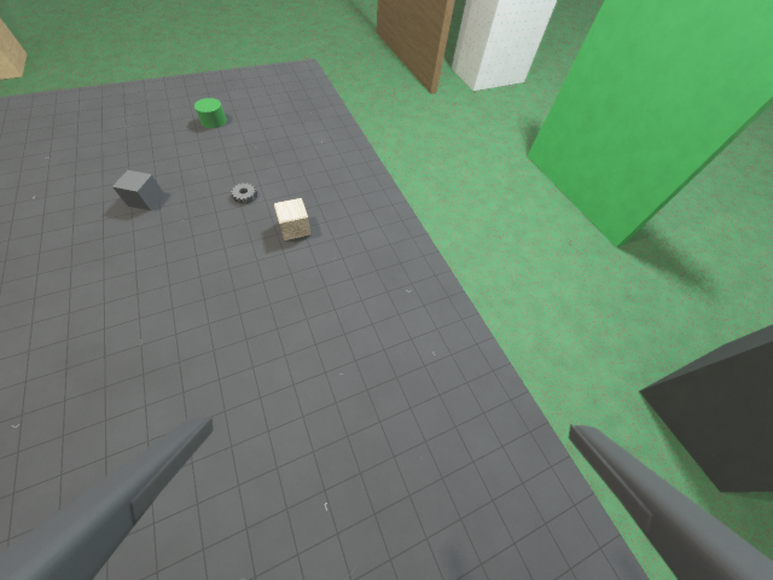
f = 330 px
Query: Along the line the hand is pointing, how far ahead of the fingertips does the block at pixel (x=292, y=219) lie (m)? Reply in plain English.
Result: Moving straight along its axis, the tool tip reaches the level of the block at pixel (x=292, y=219) after 0.288 metres.
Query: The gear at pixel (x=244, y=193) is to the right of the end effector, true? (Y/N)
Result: N
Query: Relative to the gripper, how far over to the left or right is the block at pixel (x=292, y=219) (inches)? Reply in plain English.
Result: Laterally, the block at pixel (x=292, y=219) lies away from the gripper tips by 4.3 inches left.
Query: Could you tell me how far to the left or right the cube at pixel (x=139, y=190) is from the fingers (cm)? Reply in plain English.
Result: The arm's lateral step to align the jaws with the cube at pixel (x=139, y=190) is 28.4 centimetres left.
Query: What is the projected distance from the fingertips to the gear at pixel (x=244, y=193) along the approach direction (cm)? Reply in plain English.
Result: The forward offset of the gear at pixel (x=244, y=193) from the gripper's fingertips along the gripper's pointing direction is 34.0 centimetres.
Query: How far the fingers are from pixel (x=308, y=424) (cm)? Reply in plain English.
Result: The distance separating pixel (x=308, y=424) from the fingertips is 21.8 centimetres.
